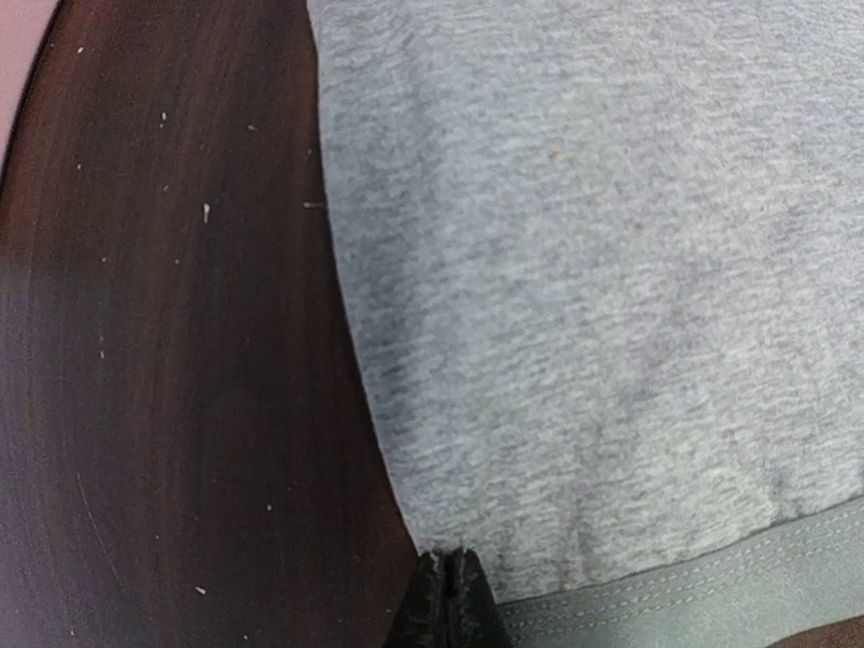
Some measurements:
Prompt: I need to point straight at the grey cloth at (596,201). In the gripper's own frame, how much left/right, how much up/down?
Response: right by 0.03 meters, up by 0.08 meters

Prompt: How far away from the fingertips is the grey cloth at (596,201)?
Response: 0.08 meters

